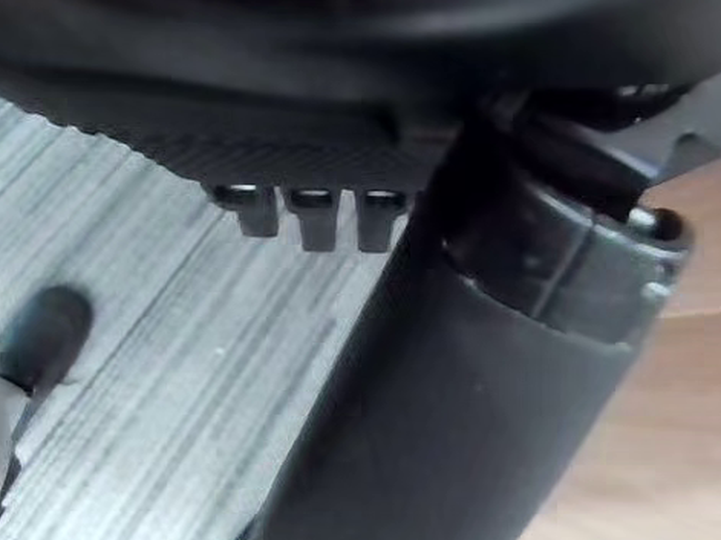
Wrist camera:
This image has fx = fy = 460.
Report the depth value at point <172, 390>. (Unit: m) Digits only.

0.554

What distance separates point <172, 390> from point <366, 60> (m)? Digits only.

0.583

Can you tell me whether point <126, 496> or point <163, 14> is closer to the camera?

point <163, 14>

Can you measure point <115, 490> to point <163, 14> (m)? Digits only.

0.603

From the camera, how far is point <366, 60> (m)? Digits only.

0.045

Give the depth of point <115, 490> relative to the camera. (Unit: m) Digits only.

0.512

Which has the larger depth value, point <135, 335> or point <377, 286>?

point <135, 335>

